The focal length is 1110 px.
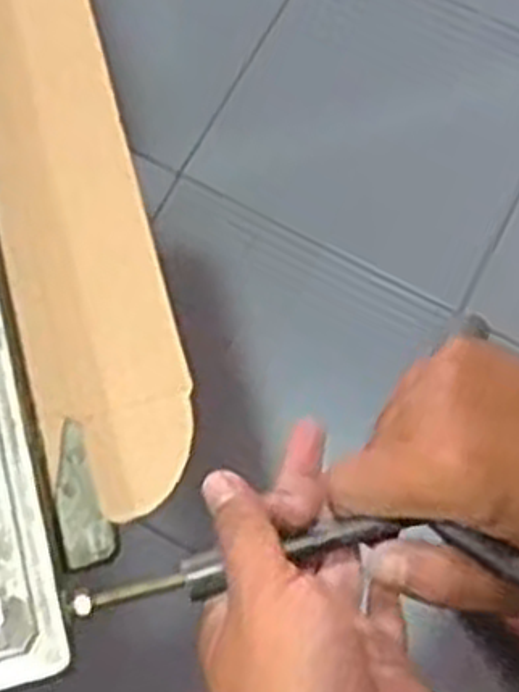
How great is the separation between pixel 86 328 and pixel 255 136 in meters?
1.071

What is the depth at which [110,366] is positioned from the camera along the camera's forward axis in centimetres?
44.6

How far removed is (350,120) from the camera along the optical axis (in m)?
1.509

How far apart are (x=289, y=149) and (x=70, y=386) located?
1104mm

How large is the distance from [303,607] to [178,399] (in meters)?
0.102

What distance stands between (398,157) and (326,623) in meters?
1.263

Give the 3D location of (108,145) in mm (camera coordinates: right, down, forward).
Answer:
(-63, -84, 460)

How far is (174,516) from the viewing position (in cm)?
132.3

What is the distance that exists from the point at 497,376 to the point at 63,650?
0.177 metres

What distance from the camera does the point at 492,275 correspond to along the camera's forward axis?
1.674 meters

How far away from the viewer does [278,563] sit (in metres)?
0.381

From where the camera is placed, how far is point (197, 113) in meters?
1.552

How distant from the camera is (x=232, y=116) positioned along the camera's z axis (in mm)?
1457

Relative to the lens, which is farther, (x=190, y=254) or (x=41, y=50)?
(x=190, y=254)

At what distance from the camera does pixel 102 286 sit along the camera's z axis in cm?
45.3

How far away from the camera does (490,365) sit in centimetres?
41.3

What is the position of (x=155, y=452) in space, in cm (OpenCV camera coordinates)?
(-3.9, 3.9, 43.0)

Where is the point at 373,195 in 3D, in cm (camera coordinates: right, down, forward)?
(16.4, -21.6, 159.1)
